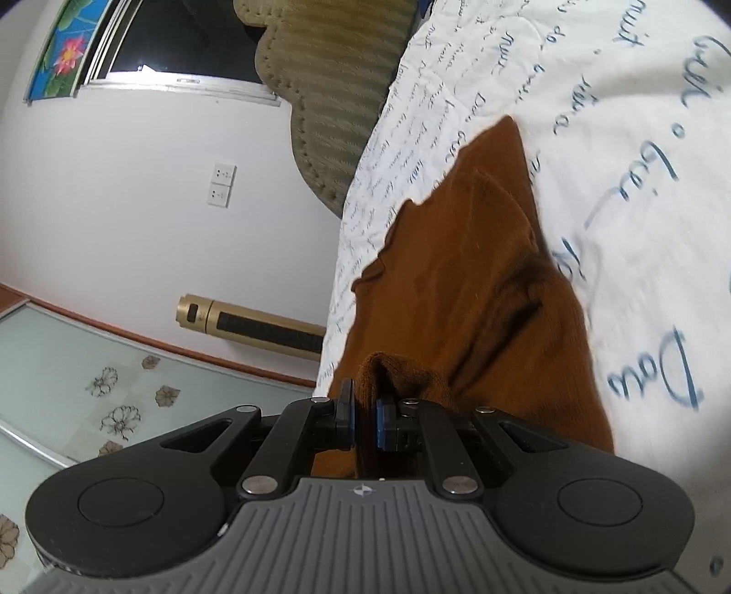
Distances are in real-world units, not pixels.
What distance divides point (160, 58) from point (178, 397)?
1.483 metres

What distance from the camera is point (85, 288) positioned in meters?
1.256

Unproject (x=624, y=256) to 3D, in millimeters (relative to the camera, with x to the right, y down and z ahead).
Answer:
(95, -18, 99)

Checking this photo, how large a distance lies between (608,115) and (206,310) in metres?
1.253

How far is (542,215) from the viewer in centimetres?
15.2

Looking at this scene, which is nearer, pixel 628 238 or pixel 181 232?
pixel 628 238

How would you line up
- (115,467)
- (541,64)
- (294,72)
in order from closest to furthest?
(115,467) → (541,64) → (294,72)

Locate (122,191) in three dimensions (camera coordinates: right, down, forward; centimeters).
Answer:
(-106.9, -50.1, 115.5)

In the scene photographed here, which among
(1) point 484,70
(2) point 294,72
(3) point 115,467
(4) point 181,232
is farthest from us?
(4) point 181,232

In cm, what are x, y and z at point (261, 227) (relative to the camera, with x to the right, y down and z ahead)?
(-41.9, -31.1, 129.3)

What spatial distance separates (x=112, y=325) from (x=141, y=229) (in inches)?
20.39

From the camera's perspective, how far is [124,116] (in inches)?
41.09

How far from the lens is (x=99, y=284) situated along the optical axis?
1264mm

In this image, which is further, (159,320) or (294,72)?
(159,320)

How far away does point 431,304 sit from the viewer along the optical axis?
0.812 ft

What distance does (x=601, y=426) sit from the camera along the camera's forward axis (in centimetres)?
9.2

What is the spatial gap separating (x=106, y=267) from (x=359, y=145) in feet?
4.144

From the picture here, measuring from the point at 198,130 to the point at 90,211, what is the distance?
2.159 feet

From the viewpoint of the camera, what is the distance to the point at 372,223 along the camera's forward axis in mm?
536

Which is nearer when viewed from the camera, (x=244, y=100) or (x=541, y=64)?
(x=541, y=64)

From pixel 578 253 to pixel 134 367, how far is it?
1524 millimetres

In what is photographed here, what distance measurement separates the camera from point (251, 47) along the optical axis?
3.525 ft

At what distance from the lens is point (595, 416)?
96 millimetres
